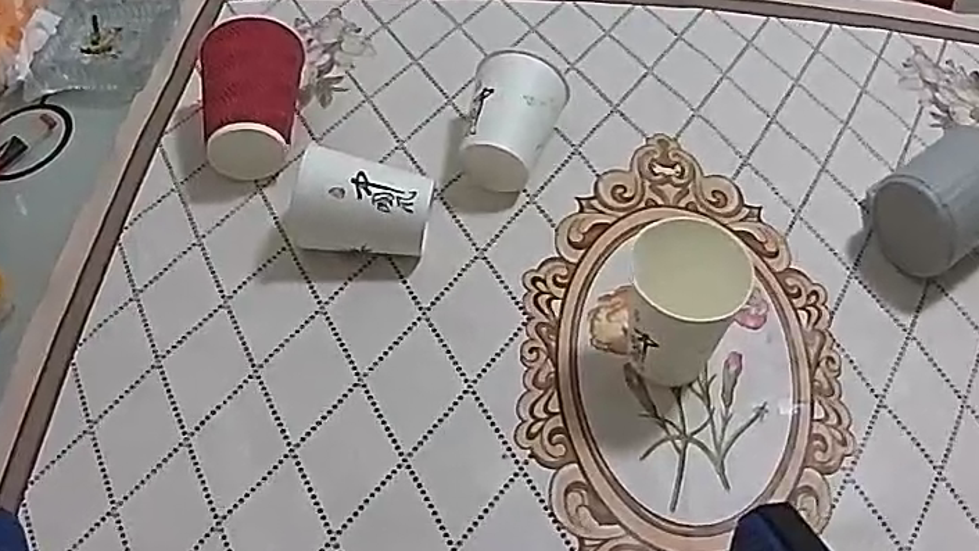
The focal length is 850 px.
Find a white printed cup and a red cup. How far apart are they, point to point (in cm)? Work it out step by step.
White printed cup: at (359, 206), depth ≈ 54.2 cm
Red cup: at (251, 96), depth ≈ 61.3 cm
Difference in the image plane ≈ 11.7 cm
Depth difference = 61.3 - 54.2 = 7.1 cm
Distance = sqrt(difference in the image plane^2 + depth difference^2) = sqrt(11.7^2 + 7.1^2) = 13.7 cm
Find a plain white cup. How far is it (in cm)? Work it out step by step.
Pixel: (509, 120)
Opposite edges: (487, 190), (532, 54)
Size in pixels = sqrt((532 - 487)^2 + (190 - 54)^2) = 143 px
Actual size ≈ 10.5 cm
Depth = focal length * actual size / size in pixels = 850 * 10.5 / 143 = 62.4 cm
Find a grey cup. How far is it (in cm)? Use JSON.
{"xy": [942, 199], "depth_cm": 47.2}
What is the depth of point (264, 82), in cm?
62.2
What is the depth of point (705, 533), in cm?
43.3
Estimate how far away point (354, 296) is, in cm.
56.3
